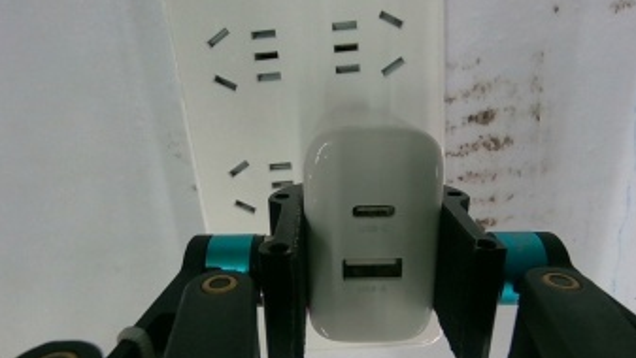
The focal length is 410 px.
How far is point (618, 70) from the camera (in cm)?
15.4
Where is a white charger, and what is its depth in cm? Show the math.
Position in the image: (372, 185)
Edges: (308, 227), (436, 227)
Size in the image = 436 − 308 = 128 px
True size ≈ 3.0 cm
Distance = focal length × true size ÷ size in the image = 410 × 3.0 ÷ 128 = 9.6 cm
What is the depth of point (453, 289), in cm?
9.1
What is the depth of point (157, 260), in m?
0.18
